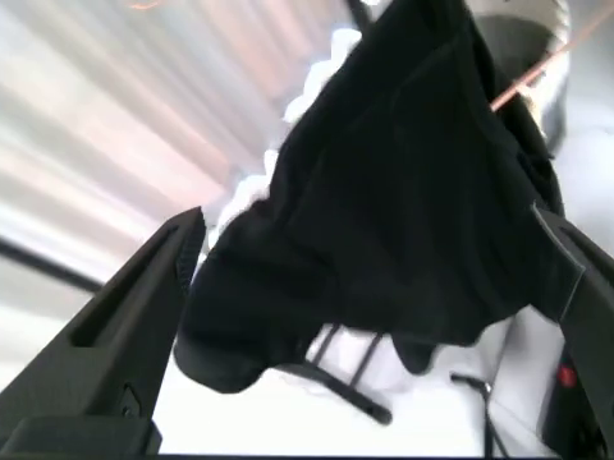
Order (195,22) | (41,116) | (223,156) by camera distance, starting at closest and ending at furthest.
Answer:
1. (41,116)
2. (195,22)
3. (223,156)

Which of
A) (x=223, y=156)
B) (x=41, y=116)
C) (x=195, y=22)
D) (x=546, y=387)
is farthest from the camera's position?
(x=223, y=156)

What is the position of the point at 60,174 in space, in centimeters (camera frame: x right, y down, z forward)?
(-65.1, -14.7, 113.3)

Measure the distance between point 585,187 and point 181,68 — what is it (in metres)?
1.255

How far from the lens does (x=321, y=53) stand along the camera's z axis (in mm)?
1798

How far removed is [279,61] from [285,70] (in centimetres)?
5.2

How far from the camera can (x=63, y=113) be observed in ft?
3.610

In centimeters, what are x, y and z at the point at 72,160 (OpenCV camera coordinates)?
(-62.8, -18.7, 114.7)

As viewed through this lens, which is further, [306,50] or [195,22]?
[306,50]

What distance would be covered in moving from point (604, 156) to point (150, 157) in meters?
1.356

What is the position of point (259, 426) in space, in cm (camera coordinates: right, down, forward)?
(-13.9, 58.7, 123.6)

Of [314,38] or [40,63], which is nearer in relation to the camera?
[40,63]

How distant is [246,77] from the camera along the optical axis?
1530 mm

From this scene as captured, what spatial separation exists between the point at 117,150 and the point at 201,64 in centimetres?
39.6

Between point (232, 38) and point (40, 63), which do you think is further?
point (232, 38)

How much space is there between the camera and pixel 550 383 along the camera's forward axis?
0.915 meters

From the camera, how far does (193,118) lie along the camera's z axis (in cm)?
140.6

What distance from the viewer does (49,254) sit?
1.169m

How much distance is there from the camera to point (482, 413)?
3.266 feet

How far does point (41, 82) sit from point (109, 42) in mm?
207

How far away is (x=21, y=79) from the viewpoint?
1.008 m

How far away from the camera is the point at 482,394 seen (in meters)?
1.014

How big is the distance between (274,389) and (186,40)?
3.656 ft
